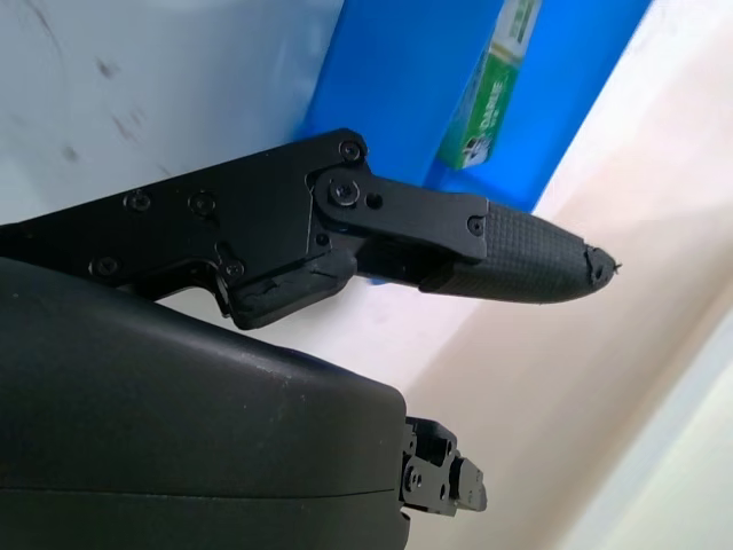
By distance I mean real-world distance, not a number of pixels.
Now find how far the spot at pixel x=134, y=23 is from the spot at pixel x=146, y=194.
102 millimeters
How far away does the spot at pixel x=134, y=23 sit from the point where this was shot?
136 millimeters
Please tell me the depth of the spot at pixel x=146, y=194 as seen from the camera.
68 millimeters
